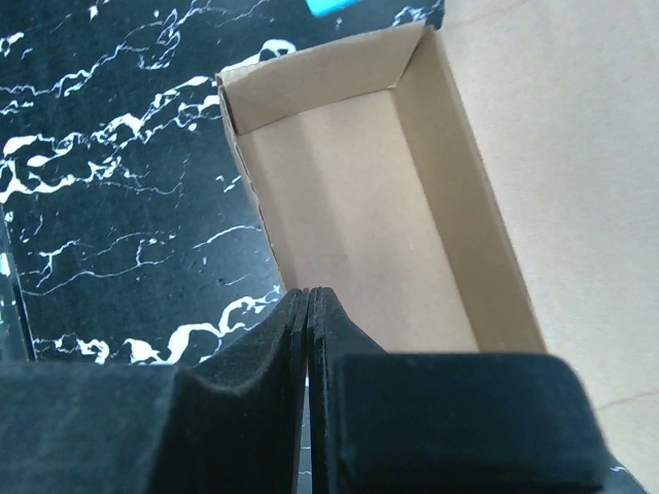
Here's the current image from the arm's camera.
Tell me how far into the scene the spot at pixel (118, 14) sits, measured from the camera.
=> The spot at pixel (118, 14) has a depth from the camera of 244 millimetres.
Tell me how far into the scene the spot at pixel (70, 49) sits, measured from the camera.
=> The spot at pixel (70, 49) has a depth from the camera of 251 millimetres.
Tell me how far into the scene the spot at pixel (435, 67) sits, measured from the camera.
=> The spot at pixel (435, 67) has a depth from the camera of 177 millimetres.
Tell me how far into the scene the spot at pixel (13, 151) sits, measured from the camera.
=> The spot at pixel (13, 151) has a depth from the camera of 262 millimetres.
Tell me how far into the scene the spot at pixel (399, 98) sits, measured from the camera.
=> The spot at pixel (399, 98) has a depth from the camera of 212 millimetres.
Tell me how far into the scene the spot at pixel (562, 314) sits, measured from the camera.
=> The spot at pixel (562, 314) has a depth from the camera of 209 millimetres.
